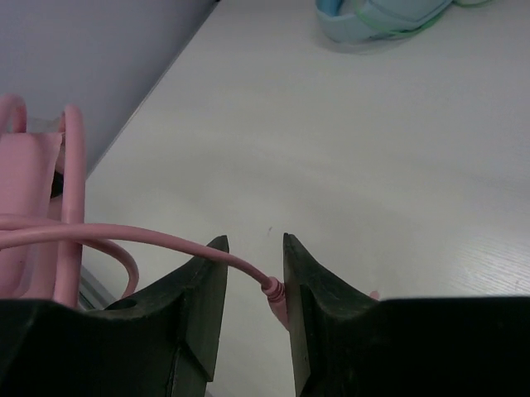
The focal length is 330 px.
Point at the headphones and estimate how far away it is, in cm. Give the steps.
Pixel: (376, 18)
Endpoints: (319, 21), (434, 21)
Size in the image = 434 - 319 = 115 px
Actual size ~ 15.8 cm
Distance from the camera = focal length * actual size / size in the image = 330 * 15.8 / 115 = 45.3 cm
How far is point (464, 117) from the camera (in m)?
0.366
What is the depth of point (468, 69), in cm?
39.1
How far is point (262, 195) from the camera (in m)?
0.435
